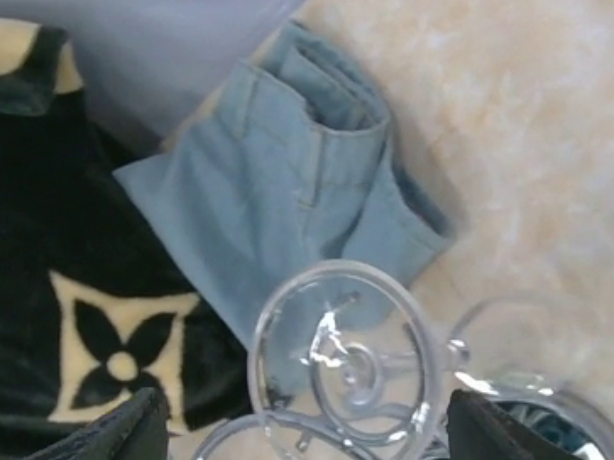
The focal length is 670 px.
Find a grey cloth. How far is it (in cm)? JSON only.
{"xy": [288, 180], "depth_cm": 48.9}
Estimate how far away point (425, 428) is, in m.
0.184
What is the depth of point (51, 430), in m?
0.524
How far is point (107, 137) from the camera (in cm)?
54.5
